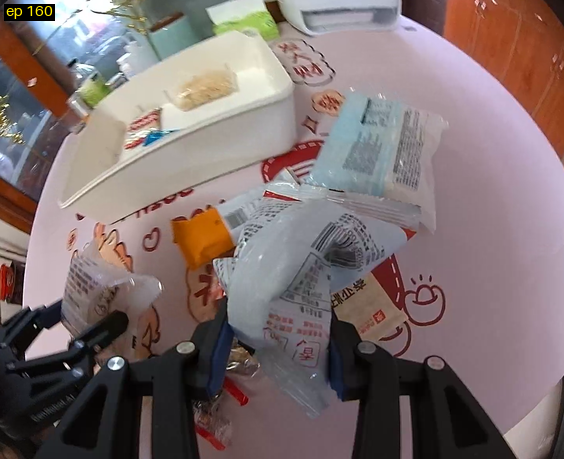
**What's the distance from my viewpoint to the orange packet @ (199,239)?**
7.6 inches

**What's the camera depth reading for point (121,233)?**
10.7 inches

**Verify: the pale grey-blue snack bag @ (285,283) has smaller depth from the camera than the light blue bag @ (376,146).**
Yep

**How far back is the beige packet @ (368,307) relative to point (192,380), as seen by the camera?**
4.5 inches

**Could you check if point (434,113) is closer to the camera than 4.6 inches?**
Nope

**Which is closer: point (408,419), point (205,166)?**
Point (408,419)

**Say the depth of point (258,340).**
3.4 inches

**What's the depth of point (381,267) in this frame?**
7.8 inches

